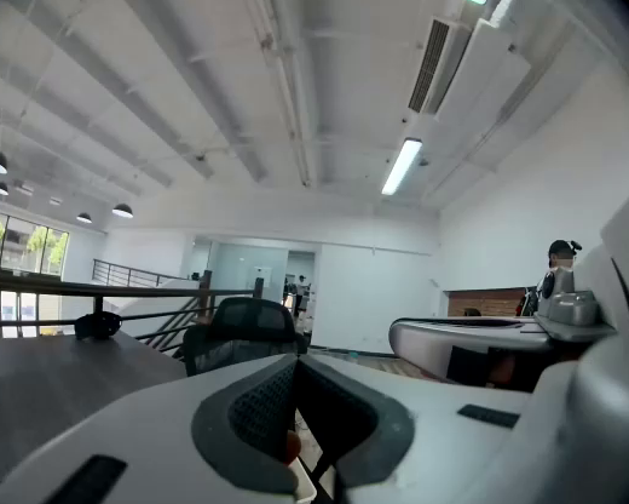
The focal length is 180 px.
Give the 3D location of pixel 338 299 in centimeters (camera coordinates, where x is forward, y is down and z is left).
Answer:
(356.3, 94.8, -47.9)

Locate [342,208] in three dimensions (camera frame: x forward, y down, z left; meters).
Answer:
(3.959, -0.936, -0.622)

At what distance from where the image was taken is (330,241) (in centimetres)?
381.2

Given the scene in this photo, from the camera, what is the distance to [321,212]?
3.964m

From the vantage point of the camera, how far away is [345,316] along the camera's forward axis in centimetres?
347.8

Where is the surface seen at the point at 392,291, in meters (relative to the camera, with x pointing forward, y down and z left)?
(3.550, 0.778, -1.591)

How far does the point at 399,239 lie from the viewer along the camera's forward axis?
3779 mm

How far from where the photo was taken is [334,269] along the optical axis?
369.9 centimetres

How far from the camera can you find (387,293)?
3545 millimetres

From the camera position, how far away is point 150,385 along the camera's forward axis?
423 millimetres

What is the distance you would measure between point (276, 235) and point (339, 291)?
177.6 cm

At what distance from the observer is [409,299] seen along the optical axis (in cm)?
350.2

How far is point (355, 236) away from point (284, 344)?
10.873 ft

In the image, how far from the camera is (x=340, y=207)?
396.8cm
